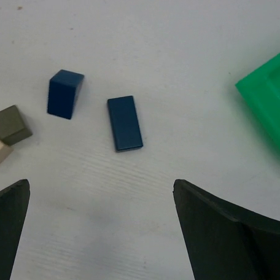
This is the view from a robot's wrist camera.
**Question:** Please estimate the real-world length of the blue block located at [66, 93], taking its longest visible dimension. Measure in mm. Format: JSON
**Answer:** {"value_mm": 53}

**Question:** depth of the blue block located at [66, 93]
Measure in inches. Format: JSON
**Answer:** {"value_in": 10}

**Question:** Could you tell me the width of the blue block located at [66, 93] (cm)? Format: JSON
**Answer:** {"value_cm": 3}

